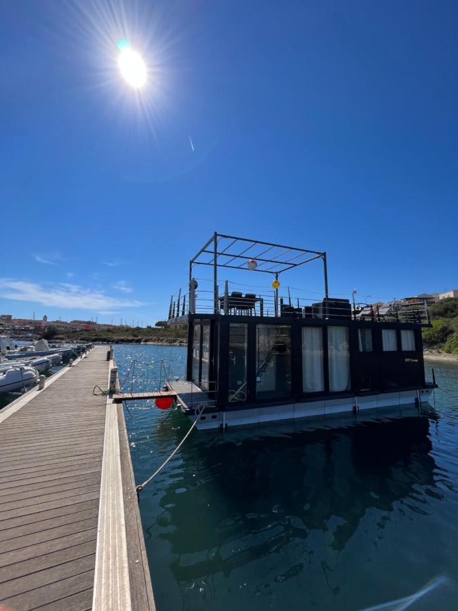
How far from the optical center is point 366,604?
358cm

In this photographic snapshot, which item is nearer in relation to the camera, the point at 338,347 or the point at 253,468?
the point at 253,468

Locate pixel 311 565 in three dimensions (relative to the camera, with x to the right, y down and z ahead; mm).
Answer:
(1311, 4122, 4195)

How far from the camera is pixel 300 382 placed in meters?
10.8

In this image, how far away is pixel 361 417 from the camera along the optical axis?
11789 millimetres

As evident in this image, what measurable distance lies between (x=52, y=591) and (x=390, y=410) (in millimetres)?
14279

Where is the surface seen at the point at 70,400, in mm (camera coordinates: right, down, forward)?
(-6101, 3679, 10219)

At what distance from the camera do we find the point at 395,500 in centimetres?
599

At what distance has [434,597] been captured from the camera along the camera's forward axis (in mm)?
3715

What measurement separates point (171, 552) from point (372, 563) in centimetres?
327

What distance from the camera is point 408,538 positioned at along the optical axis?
4.84 metres

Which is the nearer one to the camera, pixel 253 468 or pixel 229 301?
pixel 253 468

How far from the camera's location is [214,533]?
4820 mm

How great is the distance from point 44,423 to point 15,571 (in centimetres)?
559

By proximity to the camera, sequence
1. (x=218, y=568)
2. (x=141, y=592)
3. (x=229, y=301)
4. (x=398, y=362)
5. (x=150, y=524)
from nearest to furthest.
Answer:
(x=141, y=592), (x=218, y=568), (x=150, y=524), (x=229, y=301), (x=398, y=362)

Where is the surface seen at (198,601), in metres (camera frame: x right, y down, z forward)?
(-0.41, 3.97, 3.55)

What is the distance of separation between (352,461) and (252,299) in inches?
247

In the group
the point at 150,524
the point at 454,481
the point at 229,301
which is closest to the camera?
the point at 150,524

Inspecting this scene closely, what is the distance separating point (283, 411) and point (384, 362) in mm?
6114

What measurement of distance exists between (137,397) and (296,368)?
6.25 metres

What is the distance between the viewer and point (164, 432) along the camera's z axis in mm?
10039

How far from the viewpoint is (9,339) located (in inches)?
1528

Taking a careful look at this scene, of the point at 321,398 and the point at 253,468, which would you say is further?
the point at 321,398
